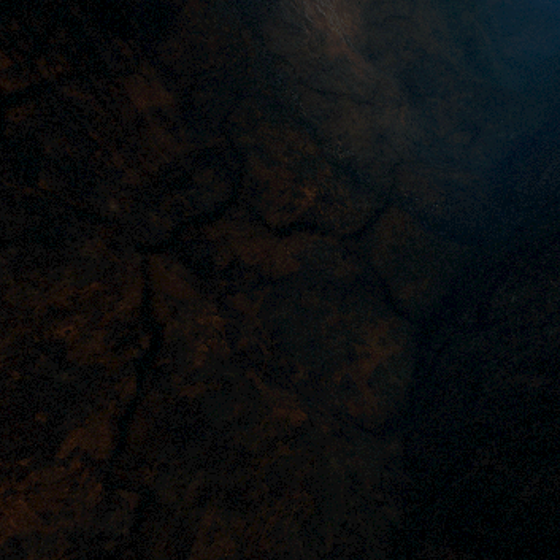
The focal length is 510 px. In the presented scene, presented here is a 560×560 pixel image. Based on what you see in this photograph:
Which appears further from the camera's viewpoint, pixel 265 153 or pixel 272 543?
pixel 265 153

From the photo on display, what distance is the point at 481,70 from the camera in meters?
10.9

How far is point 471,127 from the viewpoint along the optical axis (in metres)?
8.17

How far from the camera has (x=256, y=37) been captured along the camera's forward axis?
6.07 metres

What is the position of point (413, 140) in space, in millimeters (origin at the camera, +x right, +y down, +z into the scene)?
(2020, -2110, 7284)

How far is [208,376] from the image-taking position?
3935 mm

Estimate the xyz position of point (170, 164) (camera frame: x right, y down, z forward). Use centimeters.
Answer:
(-98, -108, 468)

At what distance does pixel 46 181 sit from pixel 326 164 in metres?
3.08

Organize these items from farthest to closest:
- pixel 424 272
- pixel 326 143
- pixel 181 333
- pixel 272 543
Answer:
1. pixel 326 143
2. pixel 424 272
3. pixel 181 333
4. pixel 272 543

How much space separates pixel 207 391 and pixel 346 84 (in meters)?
4.72

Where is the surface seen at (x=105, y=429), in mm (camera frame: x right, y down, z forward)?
(-1160, 985, 3718)

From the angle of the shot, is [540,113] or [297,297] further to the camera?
[540,113]

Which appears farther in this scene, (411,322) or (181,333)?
(411,322)

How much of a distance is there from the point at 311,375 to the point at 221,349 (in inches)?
36.3

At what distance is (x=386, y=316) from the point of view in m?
5.17

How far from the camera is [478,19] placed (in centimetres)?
1097

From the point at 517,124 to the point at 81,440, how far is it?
783cm

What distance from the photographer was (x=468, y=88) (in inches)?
325

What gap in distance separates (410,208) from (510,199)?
1256 millimetres

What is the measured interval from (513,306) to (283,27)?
4393 mm

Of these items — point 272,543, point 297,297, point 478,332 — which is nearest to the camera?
point 272,543

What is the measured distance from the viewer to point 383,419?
4.50 meters

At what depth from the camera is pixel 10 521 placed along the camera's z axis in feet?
11.3
